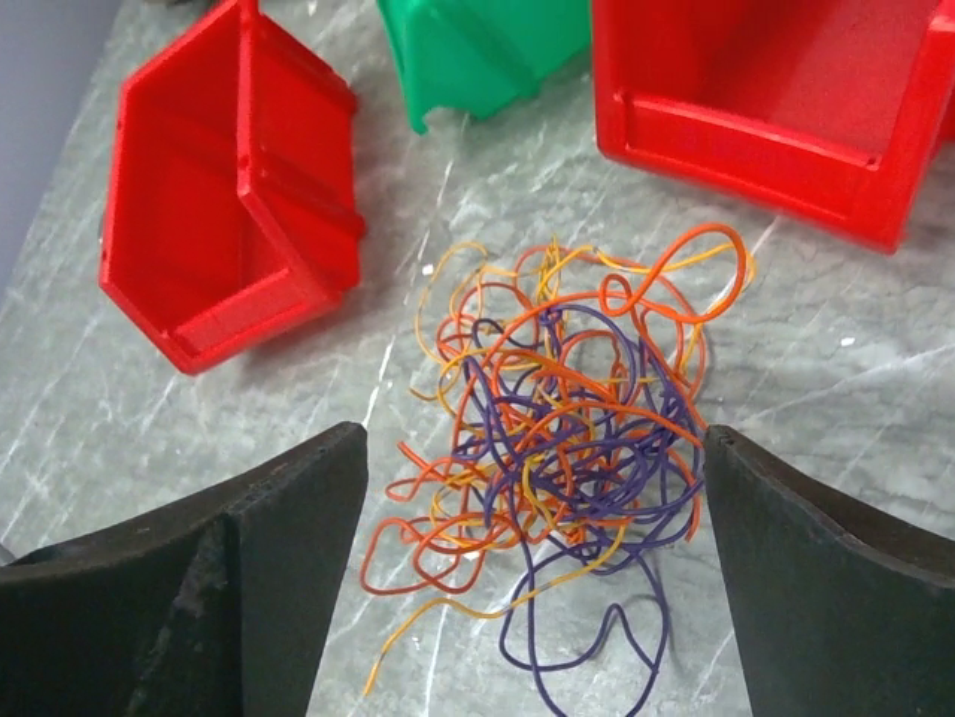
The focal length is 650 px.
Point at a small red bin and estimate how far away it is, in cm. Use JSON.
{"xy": [235, 224], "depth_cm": 41.8}
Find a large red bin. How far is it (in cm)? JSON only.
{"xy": [793, 103], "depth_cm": 25.5}
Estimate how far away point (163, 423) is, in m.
0.41
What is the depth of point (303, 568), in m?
0.11
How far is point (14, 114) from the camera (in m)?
0.61
